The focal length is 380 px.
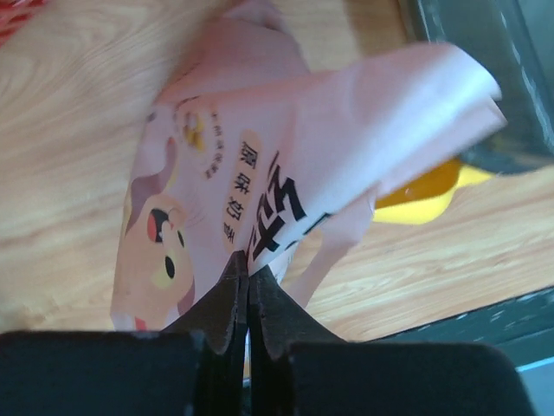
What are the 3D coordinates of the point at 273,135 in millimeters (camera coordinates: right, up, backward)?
(-1, 22, -117)

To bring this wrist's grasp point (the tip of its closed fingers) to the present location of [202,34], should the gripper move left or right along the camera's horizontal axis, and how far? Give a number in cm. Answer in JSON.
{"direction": "left", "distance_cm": 4.3}

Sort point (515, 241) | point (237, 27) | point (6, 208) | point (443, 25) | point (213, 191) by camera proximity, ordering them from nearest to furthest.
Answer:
point (213, 191)
point (443, 25)
point (237, 27)
point (6, 208)
point (515, 241)

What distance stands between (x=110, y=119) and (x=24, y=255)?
0.154 m

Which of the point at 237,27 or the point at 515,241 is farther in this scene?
the point at 515,241

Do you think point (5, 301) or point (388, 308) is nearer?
point (5, 301)

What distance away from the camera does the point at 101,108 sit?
278 mm

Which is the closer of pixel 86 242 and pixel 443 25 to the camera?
pixel 443 25

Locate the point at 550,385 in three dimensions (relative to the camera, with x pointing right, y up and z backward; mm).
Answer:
(374, -243, -532)

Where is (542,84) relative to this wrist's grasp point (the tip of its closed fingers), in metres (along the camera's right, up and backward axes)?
(0.154, 0.085, -0.061)

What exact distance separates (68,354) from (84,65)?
28.7 centimetres

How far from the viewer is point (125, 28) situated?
257mm

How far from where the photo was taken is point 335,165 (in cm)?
9.7

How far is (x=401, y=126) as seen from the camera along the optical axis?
0.090m

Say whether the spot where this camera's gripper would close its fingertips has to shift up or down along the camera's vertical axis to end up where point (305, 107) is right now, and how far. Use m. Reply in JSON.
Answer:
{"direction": "up", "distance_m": 0.047}

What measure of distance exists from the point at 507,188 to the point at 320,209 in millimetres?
346

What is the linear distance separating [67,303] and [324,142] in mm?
352

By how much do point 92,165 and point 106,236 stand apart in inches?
2.67

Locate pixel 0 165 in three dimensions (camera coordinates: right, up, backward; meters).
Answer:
(-0.222, 0.034, -0.283)

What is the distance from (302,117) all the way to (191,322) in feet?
0.203

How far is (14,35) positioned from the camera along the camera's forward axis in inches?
9.72

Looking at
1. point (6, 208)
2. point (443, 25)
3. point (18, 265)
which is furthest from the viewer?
point (18, 265)

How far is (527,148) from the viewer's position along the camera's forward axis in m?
0.240

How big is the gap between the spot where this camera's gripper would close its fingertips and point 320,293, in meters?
0.264

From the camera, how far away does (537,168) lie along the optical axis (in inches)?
10.42

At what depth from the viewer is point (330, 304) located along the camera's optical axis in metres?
0.406

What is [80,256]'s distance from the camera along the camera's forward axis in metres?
0.331
